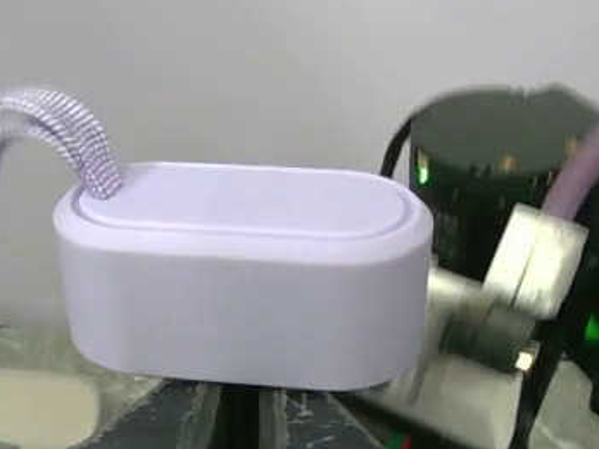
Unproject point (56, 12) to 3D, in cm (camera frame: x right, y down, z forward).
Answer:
(-22.0, -19.0, 67.1)

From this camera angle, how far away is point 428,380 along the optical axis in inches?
8.23

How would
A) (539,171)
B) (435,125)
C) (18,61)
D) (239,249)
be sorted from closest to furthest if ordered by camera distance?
1. (239,249)
2. (539,171)
3. (435,125)
4. (18,61)

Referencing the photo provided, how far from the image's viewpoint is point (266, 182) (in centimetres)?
11.3

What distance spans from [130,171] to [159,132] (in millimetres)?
626

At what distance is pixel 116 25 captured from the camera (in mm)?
670

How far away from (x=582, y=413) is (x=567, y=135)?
0.560 m

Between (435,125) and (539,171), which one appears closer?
(539,171)

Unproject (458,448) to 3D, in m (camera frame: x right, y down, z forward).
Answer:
(0.044, 0.061, 0.203)

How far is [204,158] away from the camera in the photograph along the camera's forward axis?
73.6 centimetres

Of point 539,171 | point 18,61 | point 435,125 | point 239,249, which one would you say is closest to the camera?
point 239,249

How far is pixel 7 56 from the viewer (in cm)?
70.4

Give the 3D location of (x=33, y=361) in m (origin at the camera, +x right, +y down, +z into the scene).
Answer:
(-0.296, 0.153, 0.818)

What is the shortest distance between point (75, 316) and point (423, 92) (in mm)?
590

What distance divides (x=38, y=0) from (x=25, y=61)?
0.211 ft

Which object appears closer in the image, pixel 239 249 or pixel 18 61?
pixel 239 249

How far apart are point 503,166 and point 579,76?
470mm

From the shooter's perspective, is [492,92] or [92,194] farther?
[492,92]

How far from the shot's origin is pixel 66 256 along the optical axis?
4.06 inches

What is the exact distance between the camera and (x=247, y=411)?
0.328ft

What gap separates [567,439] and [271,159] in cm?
38.1

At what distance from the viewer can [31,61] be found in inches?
27.69

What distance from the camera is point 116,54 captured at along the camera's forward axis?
2.250ft
